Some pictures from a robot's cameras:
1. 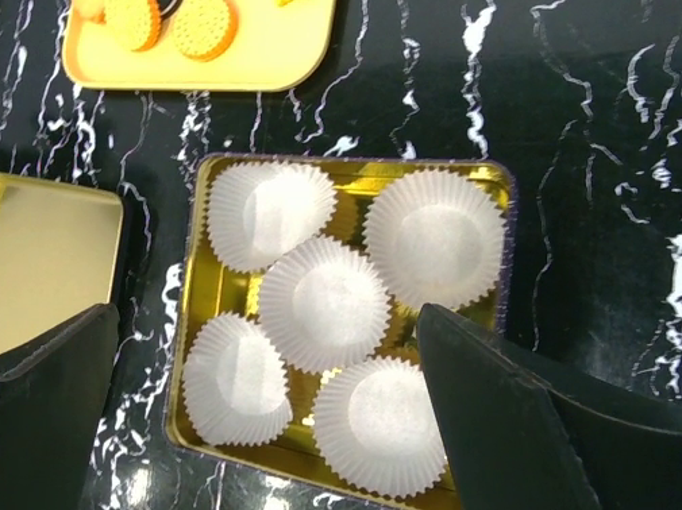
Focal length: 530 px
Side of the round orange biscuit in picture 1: left.
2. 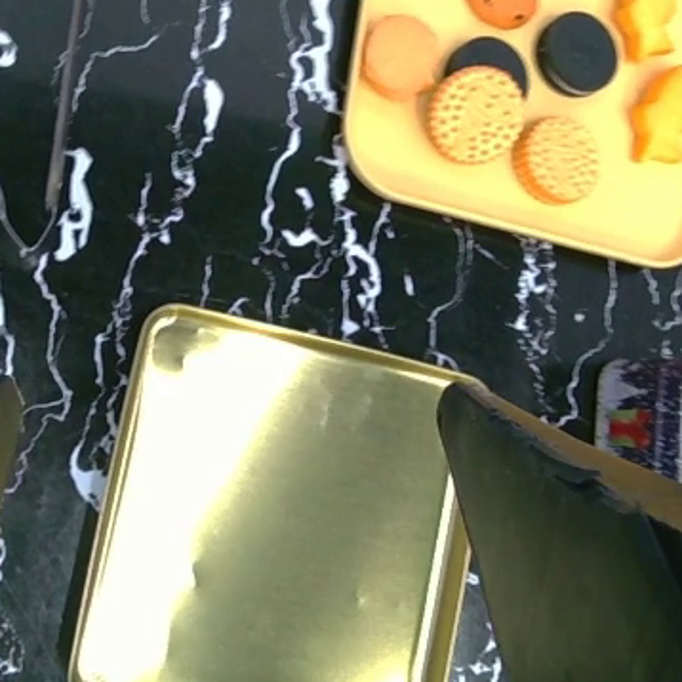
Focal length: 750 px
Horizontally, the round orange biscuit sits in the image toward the right.
